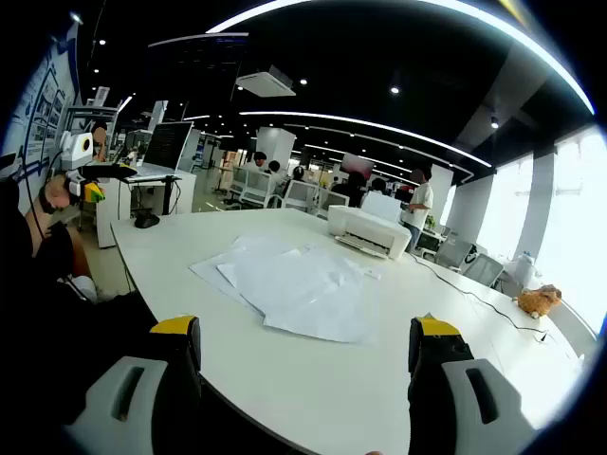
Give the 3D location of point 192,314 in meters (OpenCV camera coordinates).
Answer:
(-0.184, 0.138, 0.272)

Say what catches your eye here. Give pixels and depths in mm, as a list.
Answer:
- scattered papers (289,282): 470 mm
- printer (369,230): 926 mm
- white tabletop (313,389): 204 mm

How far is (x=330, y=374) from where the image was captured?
0.234 meters

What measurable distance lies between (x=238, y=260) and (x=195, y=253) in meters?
0.116

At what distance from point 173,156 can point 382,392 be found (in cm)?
101.4

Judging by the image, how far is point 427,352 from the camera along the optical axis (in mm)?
66

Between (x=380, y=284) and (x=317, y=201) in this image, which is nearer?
(x=380, y=284)

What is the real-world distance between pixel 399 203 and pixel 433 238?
97.85 inches

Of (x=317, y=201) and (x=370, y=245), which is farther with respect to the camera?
(x=317, y=201)

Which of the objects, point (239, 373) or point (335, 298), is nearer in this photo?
point (239, 373)

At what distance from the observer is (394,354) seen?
289 mm

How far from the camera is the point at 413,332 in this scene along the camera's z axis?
0.091 metres

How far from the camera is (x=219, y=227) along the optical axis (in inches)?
27.10

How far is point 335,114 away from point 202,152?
3.608m

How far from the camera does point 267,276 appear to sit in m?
0.466

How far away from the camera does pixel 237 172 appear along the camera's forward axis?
338.7cm

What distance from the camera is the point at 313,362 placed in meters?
0.253

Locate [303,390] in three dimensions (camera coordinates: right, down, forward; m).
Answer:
(-0.001, 0.208, 0.200)
